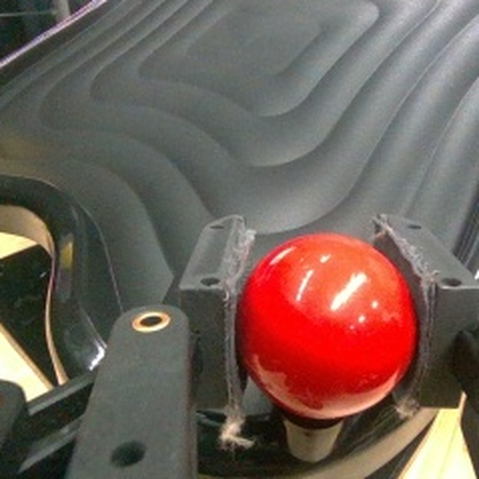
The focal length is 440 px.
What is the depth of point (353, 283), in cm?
7.9
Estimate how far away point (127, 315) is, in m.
0.07
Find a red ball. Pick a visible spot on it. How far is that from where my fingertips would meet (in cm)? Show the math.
Where the fingertips would meet: pixel (308, 268), depth ≈ 11.4 cm
Red ball: pixel (327, 327), depth ≈ 7.5 cm
Forward = object depth - fingertip depth = 7.5 - 11.4 = -3.9 cm
Right of the fingertips ≈ 0.0 cm
Down from the fingertips ≈ 0.8 cm
Straight-line distance = √(forward² + right² + down²) = √((-3.9)² + 0.0² + 0.8²) = 4.0 cm
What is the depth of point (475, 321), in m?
0.08
